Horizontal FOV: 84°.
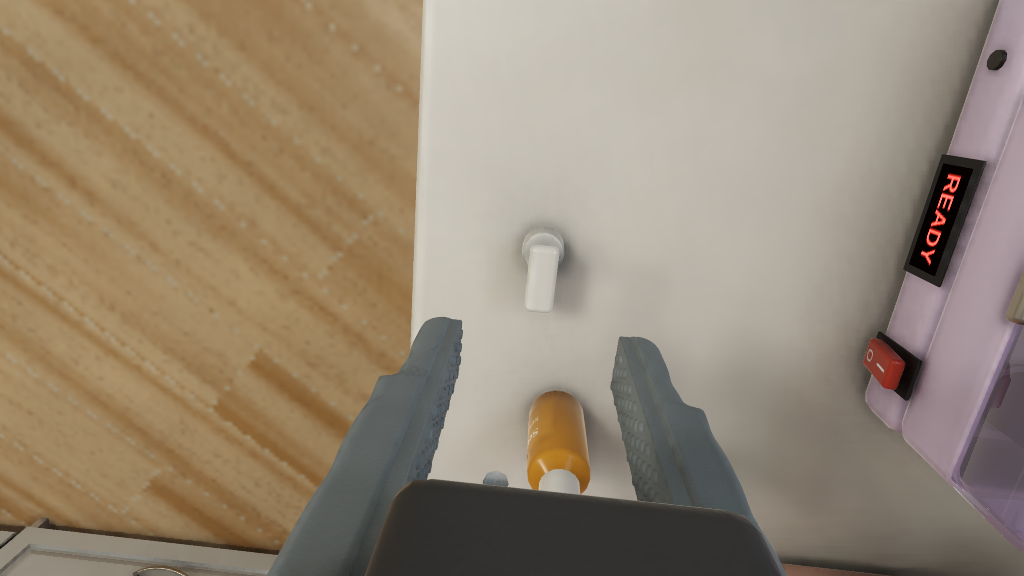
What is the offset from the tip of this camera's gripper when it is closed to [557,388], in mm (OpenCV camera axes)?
(19, 40, 166)

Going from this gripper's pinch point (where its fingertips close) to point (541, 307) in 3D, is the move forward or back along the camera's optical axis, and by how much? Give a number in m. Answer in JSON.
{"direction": "forward", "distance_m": 0.112}

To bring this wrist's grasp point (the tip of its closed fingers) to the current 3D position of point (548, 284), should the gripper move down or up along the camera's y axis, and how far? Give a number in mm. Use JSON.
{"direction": "up", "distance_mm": 21}

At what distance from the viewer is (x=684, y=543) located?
0.144ft

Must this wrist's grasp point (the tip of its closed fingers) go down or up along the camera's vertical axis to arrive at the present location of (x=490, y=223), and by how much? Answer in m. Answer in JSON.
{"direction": "up", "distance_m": 0.054}

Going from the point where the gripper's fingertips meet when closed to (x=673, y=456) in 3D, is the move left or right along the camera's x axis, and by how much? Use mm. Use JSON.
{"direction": "right", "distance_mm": 24}

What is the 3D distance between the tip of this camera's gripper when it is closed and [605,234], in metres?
0.149

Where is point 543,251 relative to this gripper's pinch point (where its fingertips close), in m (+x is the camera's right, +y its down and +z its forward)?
(0.007, -0.037, 0.102)

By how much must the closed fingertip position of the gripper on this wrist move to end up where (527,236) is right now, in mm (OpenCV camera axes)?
(1, -46, 131)

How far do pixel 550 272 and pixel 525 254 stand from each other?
0.083ft

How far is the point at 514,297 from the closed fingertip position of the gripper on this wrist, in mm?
150

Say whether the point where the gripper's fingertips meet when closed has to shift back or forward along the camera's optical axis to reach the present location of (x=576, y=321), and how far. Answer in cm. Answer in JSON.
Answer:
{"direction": "forward", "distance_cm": 15.2}

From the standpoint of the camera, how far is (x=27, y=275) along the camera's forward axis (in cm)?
118.8

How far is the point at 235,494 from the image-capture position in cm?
134.9

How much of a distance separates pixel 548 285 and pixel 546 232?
0.031 meters

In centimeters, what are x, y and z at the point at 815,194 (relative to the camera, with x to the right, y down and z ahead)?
(15.5, -4.8, 29.0)

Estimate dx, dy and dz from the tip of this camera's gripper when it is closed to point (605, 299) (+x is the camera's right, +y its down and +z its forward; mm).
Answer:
(44, -13, 147)

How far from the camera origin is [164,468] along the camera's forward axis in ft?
4.378

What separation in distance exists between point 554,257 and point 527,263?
0.089 feet

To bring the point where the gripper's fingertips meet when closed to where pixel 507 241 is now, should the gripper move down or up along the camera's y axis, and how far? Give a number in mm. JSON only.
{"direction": "up", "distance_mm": 44}
